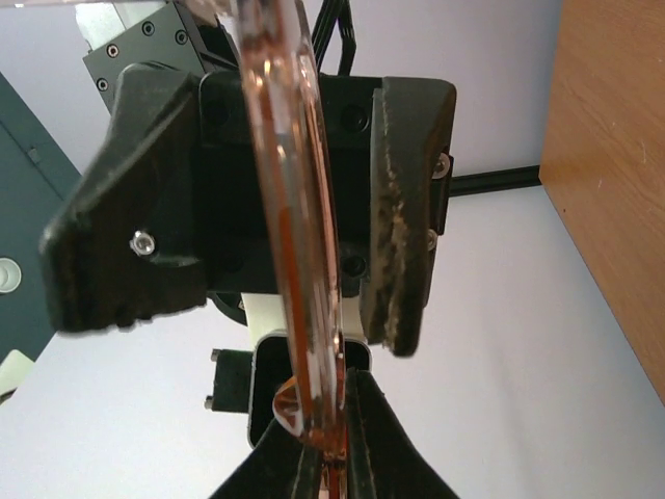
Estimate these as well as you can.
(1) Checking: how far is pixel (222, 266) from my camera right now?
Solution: 13.1 cm
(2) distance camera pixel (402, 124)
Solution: 8.4 cm
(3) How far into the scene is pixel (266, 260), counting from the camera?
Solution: 13.1 cm
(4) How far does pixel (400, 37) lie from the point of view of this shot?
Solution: 65.6 cm
